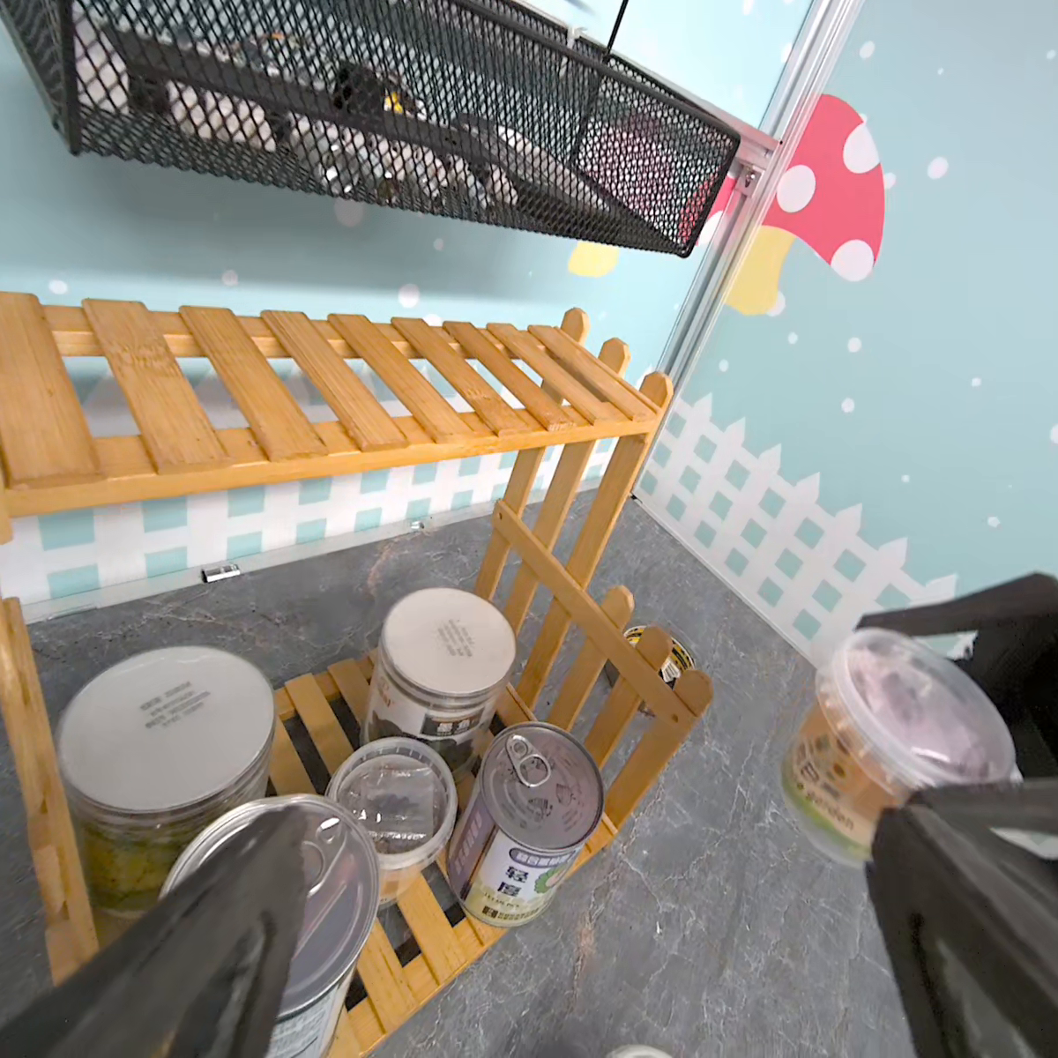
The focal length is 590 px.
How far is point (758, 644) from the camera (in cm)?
69.3
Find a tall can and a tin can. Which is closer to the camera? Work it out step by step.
Tall can: at (446, 637), depth ≈ 37.1 cm
Tin can: at (534, 809), depth ≈ 32.6 cm
Depths: 32.6 < 37.1
Closer to the camera: tin can
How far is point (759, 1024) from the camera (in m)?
0.382
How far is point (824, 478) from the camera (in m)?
0.733
